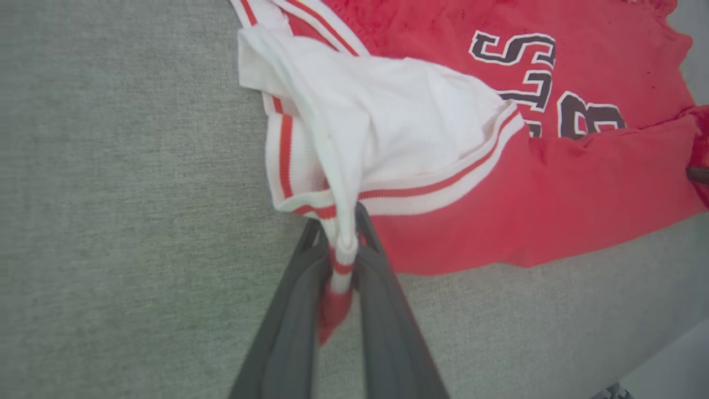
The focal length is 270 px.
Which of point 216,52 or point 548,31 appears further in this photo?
point 548,31

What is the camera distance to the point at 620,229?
18.5 centimetres

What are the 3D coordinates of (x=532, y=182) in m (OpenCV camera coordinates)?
(0.109, -0.004, 0.163)

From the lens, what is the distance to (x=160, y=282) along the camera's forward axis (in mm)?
112

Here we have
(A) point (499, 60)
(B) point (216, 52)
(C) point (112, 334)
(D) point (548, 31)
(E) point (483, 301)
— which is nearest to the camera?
(C) point (112, 334)

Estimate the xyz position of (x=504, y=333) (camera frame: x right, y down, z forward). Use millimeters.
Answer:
(91, 87, 160)

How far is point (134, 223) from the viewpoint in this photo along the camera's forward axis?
0.112 m

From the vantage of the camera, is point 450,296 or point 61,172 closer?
point 61,172

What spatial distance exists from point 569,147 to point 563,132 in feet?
0.042

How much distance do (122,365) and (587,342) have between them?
0.277 meters

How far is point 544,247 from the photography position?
0.530 ft

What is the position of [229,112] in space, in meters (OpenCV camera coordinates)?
(-0.060, -0.037, 0.130)

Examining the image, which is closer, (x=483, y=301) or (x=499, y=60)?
(x=483, y=301)

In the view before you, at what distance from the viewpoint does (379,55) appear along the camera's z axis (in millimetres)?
152

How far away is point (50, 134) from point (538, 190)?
0.821ft

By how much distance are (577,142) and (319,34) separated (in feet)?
0.601

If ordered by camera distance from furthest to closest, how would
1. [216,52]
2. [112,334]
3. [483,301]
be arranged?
[483,301]
[216,52]
[112,334]

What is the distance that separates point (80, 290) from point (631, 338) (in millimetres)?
359

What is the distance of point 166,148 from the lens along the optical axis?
120 millimetres

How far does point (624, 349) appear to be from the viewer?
0.201m

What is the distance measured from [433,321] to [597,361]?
0.510 ft

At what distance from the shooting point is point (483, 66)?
17.3cm

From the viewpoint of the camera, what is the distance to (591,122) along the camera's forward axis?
197 millimetres
